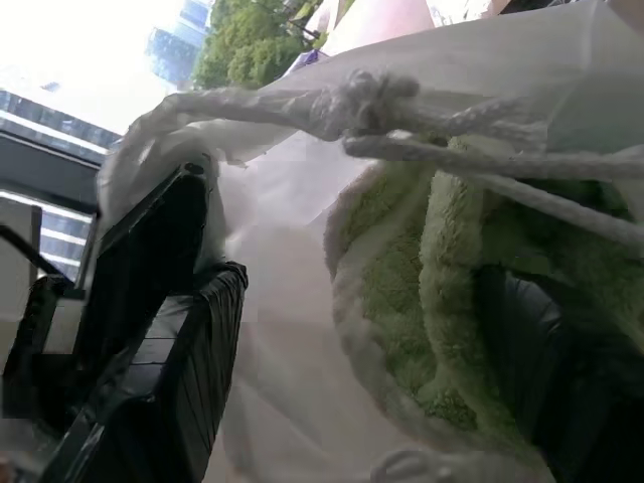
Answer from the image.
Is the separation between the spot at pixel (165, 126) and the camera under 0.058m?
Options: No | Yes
No
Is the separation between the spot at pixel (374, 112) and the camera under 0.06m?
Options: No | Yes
No
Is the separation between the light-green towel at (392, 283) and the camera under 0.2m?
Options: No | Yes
Yes
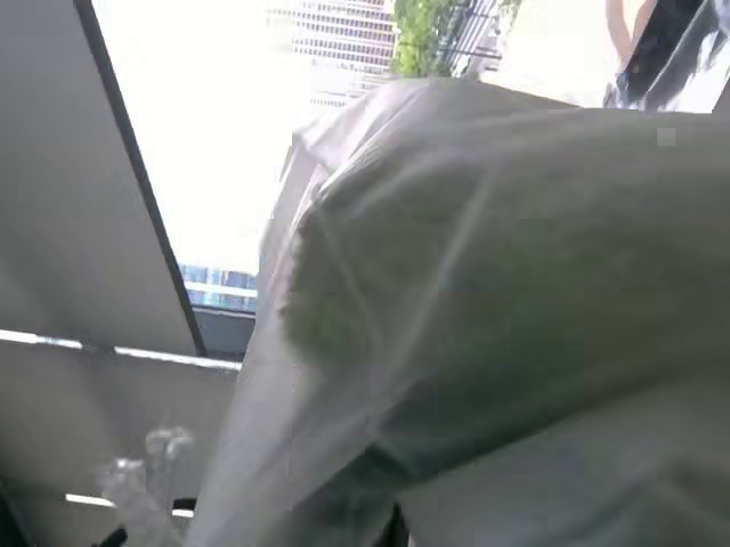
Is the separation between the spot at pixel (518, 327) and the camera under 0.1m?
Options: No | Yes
Yes
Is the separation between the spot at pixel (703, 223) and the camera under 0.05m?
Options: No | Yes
No
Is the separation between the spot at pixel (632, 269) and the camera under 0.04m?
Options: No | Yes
No
